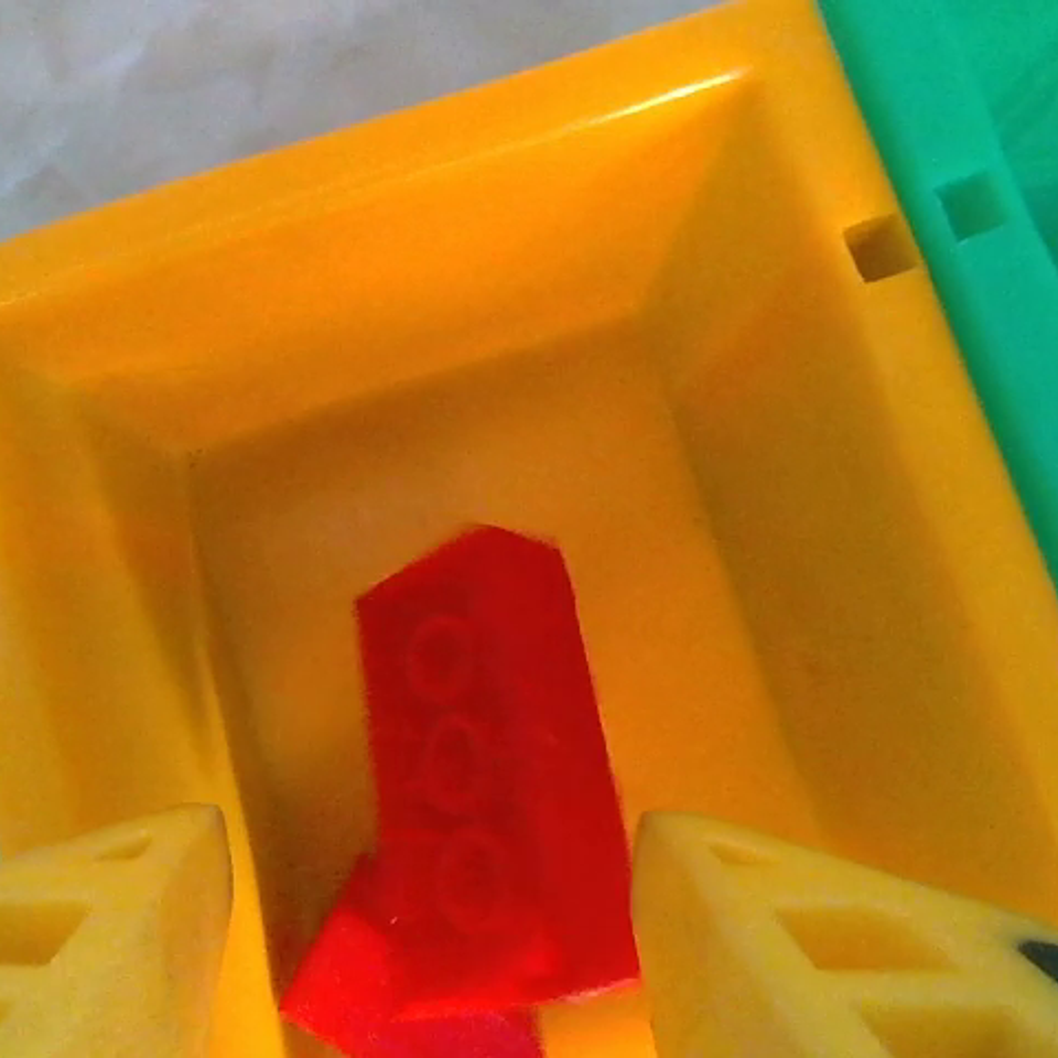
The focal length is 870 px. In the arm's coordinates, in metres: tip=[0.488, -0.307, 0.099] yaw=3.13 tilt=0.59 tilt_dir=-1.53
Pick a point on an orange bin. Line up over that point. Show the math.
Orange bin: pixel (67, 419)
Where the gripper would land: (441, 767)
Gap right in the image: about -0.055 m
Gap up in the image: about 0.054 m
Image right, in the arm's axes = (cos(yaw), sin(yaw)) = (cos(3.13), sin(3.13)) = (-1.000, 0.012)
Image up, in the arm's axes = (-sin(yaw), cos(yaw)) = (-0.012, -1.000)
Move = gap right * image right + gap up * image up = -0.055 * (-1.000, 0.012) + 0.054 * (-0.012, -1.000) = (0.054, -0.055) m
New position = tip + move = (0.488, -0.307) + (0.054, -0.055) = (0.542, -0.362) m
Length of the move = sqrt(0.054^2 + (-0.055)^2) = 0.077 m
Lined up to begin with (within 0.02 m)? 0.077 >= 0.02, so no
